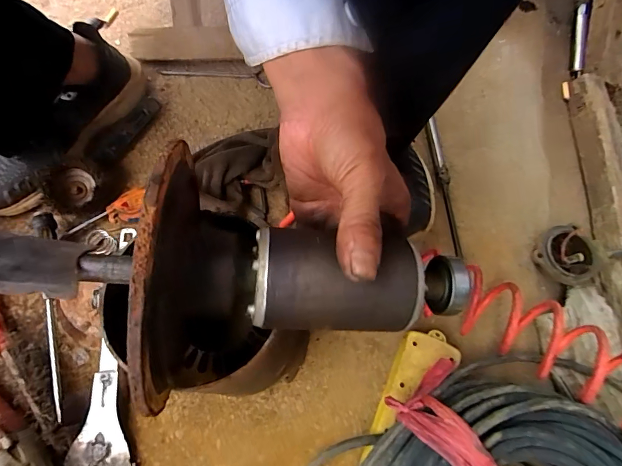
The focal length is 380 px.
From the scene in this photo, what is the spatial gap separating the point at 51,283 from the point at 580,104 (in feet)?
2.048

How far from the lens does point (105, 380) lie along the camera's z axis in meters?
0.384

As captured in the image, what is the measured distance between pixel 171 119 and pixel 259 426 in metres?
0.417

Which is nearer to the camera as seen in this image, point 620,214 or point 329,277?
point 329,277

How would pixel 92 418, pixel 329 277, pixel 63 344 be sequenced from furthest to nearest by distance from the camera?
pixel 63 344
pixel 92 418
pixel 329 277

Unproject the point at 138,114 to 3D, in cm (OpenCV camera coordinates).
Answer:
(-23.9, -16.5, 52.3)

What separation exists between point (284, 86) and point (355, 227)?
0.110m

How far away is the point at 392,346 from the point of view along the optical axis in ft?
1.358

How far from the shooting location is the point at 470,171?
48.3 cm

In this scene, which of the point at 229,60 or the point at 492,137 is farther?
the point at 229,60

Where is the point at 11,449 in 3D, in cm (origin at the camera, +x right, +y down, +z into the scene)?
(-27.1, 19.7, 34.2)

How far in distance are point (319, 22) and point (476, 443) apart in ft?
1.066

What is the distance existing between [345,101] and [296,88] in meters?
0.035

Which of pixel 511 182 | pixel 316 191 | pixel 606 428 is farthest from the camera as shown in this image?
pixel 511 182

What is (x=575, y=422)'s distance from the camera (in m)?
0.320

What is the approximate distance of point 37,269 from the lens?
0.191 meters

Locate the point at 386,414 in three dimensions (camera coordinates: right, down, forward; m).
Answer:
(0.072, 0.174, 0.361)

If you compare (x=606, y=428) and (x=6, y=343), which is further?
(x=6, y=343)

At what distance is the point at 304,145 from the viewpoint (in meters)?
0.243

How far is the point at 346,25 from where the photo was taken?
0.239 metres

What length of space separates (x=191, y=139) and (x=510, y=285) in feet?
1.418

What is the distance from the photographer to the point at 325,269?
8.09 inches

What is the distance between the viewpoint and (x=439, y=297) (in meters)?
0.239
